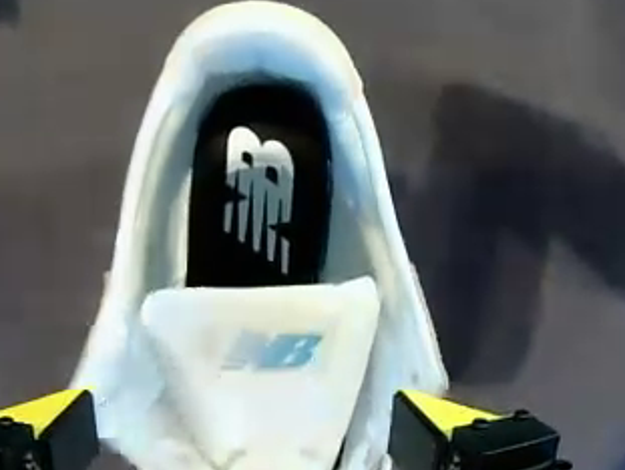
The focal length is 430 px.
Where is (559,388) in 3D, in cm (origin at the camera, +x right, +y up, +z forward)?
(19.1, -11.2, 26.5)

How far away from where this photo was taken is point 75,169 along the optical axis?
196 millimetres

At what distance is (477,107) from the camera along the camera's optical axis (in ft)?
0.792

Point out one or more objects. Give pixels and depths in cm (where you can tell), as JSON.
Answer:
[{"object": "black insole", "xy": [260, 199]}, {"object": "tongue", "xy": [260, 352], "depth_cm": 12.1}]

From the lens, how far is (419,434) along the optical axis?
3.57 inches

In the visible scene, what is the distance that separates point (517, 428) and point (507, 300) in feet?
0.630

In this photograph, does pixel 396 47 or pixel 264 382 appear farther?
pixel 396 47

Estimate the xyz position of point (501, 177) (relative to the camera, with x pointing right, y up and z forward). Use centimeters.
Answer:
(12.0, 3.5, 24.6)

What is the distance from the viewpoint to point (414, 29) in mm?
232

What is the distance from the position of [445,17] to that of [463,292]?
171 millimetres

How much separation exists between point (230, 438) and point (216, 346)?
0.034m

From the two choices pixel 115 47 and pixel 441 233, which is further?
pixel 441 233

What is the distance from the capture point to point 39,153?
0.192 metres

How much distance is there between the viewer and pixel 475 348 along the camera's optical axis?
24.7 cm

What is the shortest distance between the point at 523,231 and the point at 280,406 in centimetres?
20.2

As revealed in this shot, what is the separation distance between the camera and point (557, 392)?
265 millimetres

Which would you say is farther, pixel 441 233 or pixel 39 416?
pixel 441 233

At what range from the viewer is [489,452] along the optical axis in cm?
6.8
